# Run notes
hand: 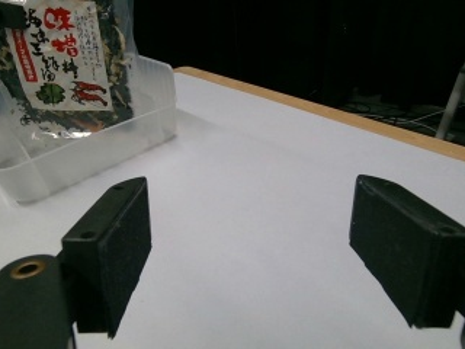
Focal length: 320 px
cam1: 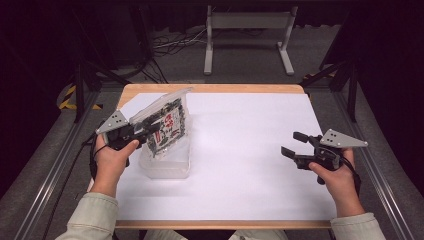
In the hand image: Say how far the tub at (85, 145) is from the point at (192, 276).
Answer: 7.6 inches.
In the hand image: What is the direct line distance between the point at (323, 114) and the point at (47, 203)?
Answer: 15.8 inches.
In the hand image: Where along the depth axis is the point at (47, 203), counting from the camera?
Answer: 13.0 inches.
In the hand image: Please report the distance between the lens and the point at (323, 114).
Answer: 19.8 inches.
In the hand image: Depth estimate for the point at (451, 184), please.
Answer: 13.1 inches.
